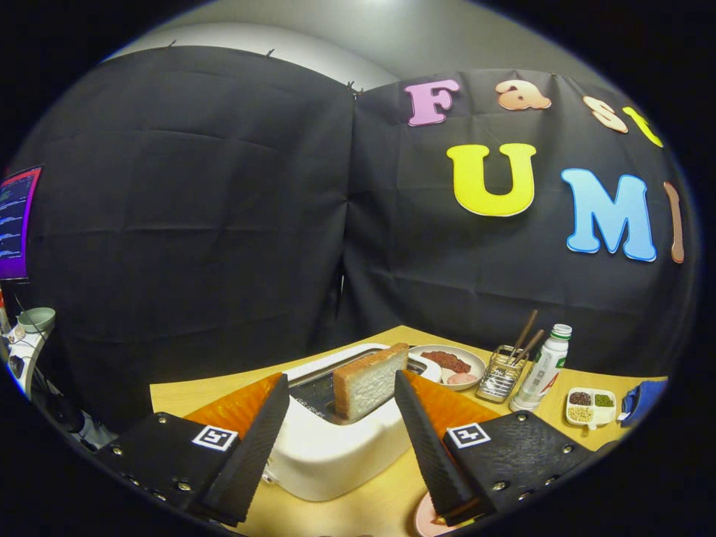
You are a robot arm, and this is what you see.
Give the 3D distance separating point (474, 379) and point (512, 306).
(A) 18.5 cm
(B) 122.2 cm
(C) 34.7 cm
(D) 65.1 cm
C
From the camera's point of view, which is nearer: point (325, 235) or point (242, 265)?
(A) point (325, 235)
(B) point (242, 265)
B
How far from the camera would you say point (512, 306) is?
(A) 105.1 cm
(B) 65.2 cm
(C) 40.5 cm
B
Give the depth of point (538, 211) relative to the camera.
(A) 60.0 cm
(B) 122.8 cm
A
